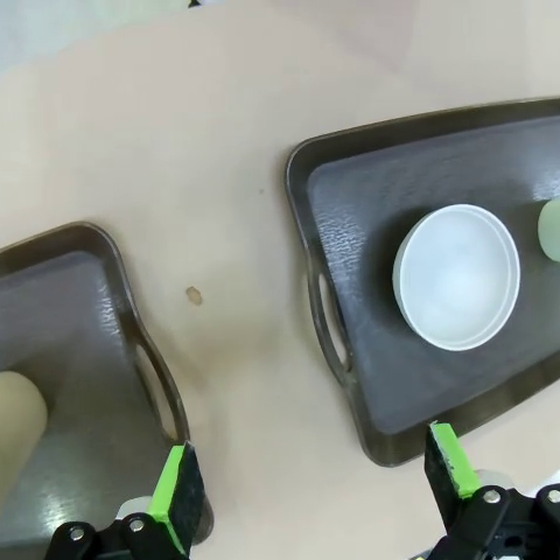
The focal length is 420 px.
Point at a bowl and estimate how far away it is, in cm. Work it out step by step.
Position in the image: (456, 268)
Opposite edges: (456, 204), (456, 350)
Size in pixels = 350 - 204 = 146 px
True size ≈ 11.5 cm
Distance = focal length · true size / size in pixels = 420 · 11.5 / 146 = 33.1 cm
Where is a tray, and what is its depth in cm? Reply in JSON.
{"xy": [363, 183], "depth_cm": 34.5}
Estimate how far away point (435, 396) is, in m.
0.379
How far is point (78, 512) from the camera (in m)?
0.317
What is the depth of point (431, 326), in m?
0.333
